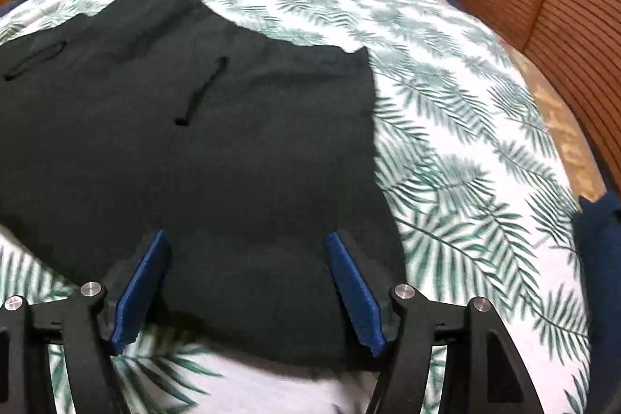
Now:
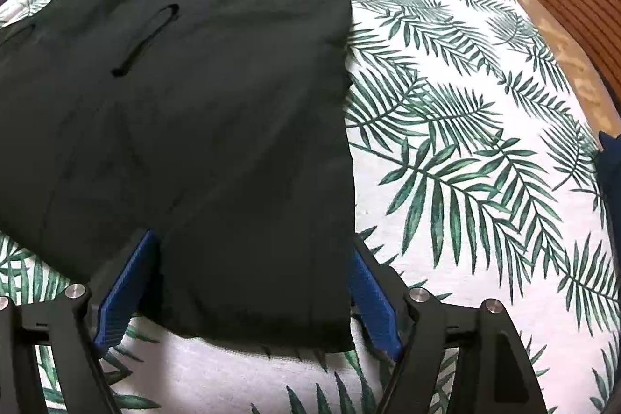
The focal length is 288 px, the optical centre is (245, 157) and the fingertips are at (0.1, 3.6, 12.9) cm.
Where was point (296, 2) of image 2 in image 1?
[328, 62]
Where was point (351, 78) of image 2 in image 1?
[375, 148]
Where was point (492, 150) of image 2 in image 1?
[485, 214]
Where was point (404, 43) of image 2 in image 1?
[417, 113]
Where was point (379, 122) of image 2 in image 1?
[396, 189]
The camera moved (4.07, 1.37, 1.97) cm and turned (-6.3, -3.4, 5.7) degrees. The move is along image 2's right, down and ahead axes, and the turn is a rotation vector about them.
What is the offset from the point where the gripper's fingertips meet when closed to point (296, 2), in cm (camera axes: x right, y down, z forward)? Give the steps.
In image 1: (328, 62)
Lens distortion: significant, but it mostly cancels in the depth
With the camera's turn undone = (328, 62) rotated by (6.3, 3.4, -5.7) degrees = (339, 14)
Shift in x = 339 - 296 = 43 px
Pixels from centre = 339 - 245 = 94 px
Depth = (focal length × move right - pixels from centre × move ahead) / shift = (288 × 4.07 - 94 × 1.97) / 43 = (1172.16 - 185.18) / 43 = 986.98 / 43 = 23.0 cm
Right of the camera ≈ 4.5 cm
Down from the camera ≈ -14.0 cm
Offset = (right, down, depth) - fingertips = (4.5, -14.0, 23.0) - (0.1, 3.6, 12.9) = (4.4, -17.6, 10.1) cm
Between the fingers? no
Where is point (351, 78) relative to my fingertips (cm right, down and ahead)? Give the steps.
In image 1: (375, 148)
Lens distortion: small
With the camera's turn undone = (375, 148) rotated by (6.3, 3.4, -5.7) degrees = (395, 101)
Shift in x = 395 - 351 = 44 px
Pixels from centre = 395 - 245 = 150 px
Depth = (focal length × move right - pixels from centre × move ahead) / shift = (288 × 4.07 - 150 × 1.97) / 44 = (1172.16 - 295.5) / 44 = 876.66 / 44 = 19.9 cm
Right of the camera ≈ 7.9 cm
Down from the camera ≈ -5.9 cm
Offset = (right, down, depth) - fingertips = (7.9, -5.9, 19.9) - (0.1, 3.6, 12.9) = (7.8, -9.5, 7.0) cm
Between the fingers? no
